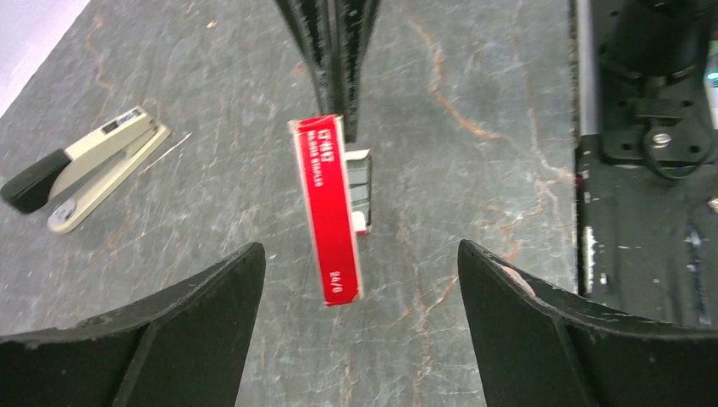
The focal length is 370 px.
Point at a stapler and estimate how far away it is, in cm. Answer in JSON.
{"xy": [118, 144], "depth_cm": 36.7}
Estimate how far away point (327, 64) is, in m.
0.114
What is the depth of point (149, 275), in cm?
32.4
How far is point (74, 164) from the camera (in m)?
0.346
